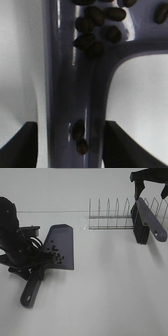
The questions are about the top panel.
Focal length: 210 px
(1) Q: distance between the beans at (98,16) and the handle at (70,94)?
Solution: ~0.047 meters.
(2) Can you tell how far the handle at (70,94) is from the camera?
Solution: ~0.127 meters.
(3) I'd like the real length of the beans at (98,16), please.
Solution: ~0.012 meters.
